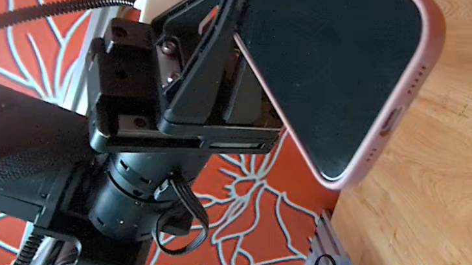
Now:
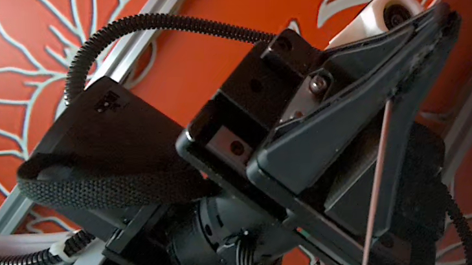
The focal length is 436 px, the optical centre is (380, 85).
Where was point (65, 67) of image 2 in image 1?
hidden
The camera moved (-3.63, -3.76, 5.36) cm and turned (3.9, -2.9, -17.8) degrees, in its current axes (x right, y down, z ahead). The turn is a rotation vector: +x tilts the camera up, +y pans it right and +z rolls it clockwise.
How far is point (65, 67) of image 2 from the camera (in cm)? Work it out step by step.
In image 1: hidden, so can't triangulate
Depth by eye ≈ 60.0 cm
